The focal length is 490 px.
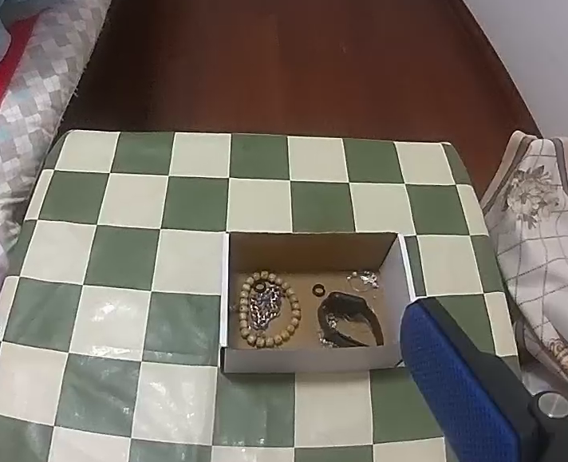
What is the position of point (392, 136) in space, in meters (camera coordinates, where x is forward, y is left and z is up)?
(1.324, -0.306, 0.255)

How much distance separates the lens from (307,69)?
1.455 m

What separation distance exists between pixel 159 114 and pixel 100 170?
741mm

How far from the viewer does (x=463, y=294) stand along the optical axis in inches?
21.40

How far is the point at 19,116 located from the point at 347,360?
21.40 inches

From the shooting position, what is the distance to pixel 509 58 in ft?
4.622

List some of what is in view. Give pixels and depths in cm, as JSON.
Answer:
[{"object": "cardboard box", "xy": [309, 361], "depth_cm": 44.3}, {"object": "checkered table", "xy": [160, 452], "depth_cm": 41.3}]

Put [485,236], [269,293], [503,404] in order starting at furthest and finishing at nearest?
[485,236] → [269,293] → [503,404]

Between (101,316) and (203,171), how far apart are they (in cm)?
22.4

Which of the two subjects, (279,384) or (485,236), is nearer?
(279,384)

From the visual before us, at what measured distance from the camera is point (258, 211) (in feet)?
1.900

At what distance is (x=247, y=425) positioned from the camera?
0.439 metres

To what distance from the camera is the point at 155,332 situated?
0.480 meters

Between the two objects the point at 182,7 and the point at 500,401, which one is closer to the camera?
the point at 500,401

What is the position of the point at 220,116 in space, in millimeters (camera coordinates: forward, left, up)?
(1297, 170, 312)

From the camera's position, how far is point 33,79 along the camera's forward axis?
656 mm

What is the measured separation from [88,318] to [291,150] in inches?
13.11

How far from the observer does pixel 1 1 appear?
54.0 cm
